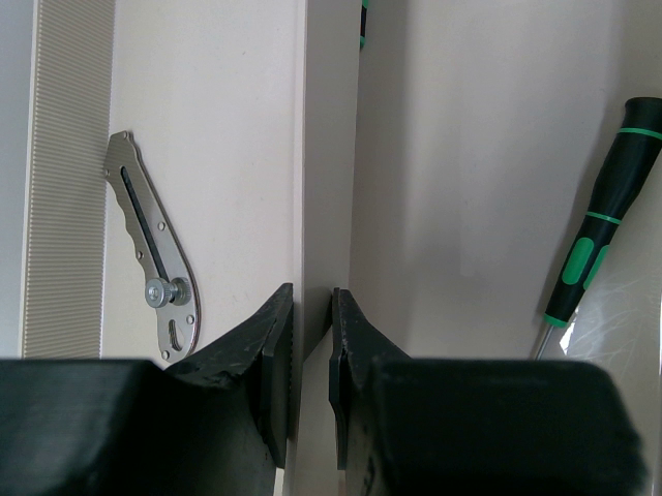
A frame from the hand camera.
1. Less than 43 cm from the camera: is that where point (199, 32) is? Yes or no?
Yes.
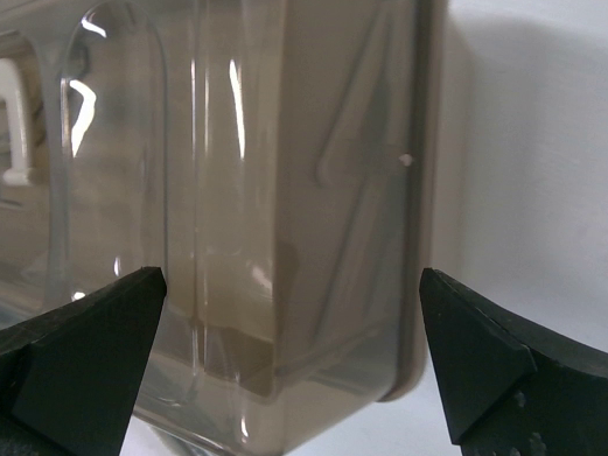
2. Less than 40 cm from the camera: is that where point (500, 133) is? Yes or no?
Yes.
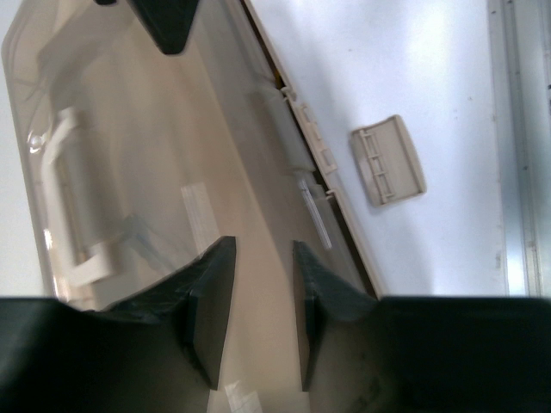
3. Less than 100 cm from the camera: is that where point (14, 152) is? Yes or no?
Yes.
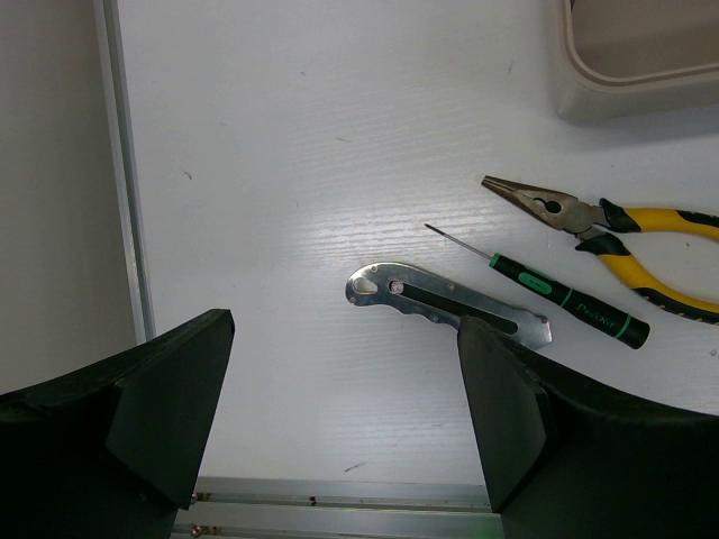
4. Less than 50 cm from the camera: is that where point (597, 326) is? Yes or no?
Yes.
